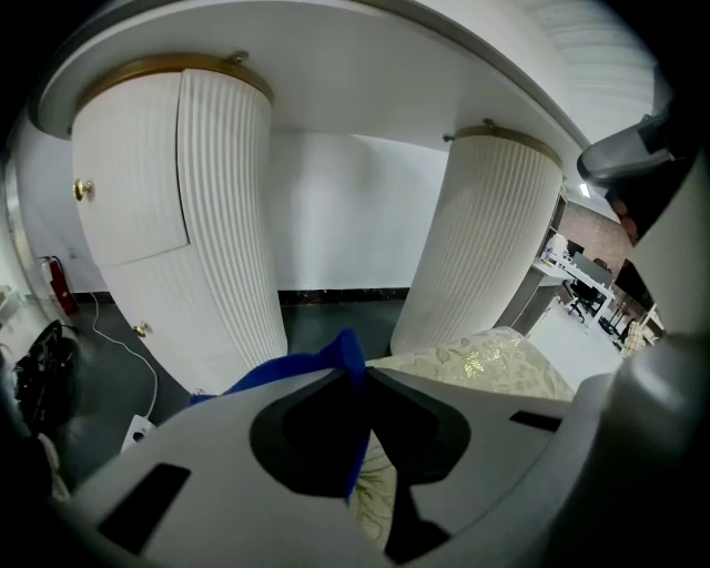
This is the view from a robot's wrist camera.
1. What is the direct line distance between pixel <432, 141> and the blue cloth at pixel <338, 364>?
roughly 59.8cm
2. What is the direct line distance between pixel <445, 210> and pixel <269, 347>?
roughly 56.4cm
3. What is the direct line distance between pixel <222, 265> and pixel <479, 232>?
roughly 47.0cm
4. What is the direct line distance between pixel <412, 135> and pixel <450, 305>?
roughly 49.5cm
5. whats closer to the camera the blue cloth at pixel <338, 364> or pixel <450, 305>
the blue cloth at pixel <338, 364>
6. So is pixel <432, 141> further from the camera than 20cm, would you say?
yes
